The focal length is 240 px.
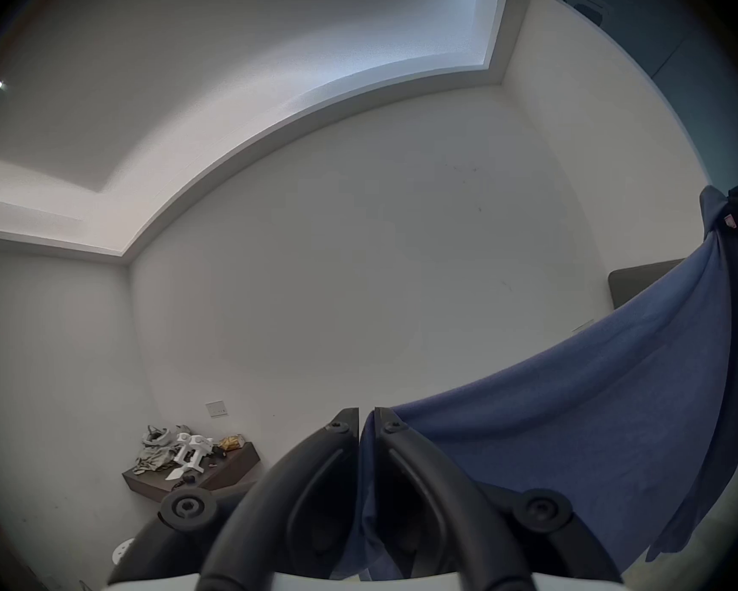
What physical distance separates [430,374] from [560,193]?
1.216m

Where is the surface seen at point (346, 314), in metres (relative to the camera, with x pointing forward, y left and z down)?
(1.134, 0.108, 0.089)

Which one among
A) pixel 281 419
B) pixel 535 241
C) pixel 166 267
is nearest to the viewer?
pixel 535 241

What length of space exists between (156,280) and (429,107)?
86.43 inches

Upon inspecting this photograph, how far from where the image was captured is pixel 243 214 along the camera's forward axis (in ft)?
4.098

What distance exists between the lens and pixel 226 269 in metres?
1.250

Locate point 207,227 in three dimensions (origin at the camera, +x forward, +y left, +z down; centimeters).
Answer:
(129.2, 102.9, -44.3)

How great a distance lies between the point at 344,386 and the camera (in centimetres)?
112.1

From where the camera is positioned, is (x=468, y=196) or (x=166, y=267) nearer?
(x=468, y=196)

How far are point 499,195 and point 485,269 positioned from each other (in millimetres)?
398

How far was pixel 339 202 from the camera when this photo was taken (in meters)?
1.163

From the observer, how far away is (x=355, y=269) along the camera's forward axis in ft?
3.728

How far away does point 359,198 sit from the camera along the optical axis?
1.149 metres

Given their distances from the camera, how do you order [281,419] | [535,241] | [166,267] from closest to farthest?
[535,241], [281,419], [166,267]

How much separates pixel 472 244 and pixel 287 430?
137.0 cm

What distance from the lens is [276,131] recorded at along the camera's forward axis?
1.098m

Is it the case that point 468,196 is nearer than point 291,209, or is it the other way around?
point 468,196

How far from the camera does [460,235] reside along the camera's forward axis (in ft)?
3.517

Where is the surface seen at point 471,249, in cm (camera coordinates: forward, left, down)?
(106.2, -47.9, -21.8)

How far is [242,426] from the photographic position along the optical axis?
120.6 centimetres

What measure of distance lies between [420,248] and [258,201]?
94.1 centimetres

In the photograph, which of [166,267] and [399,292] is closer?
[399,292]

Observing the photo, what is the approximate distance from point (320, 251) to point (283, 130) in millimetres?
758
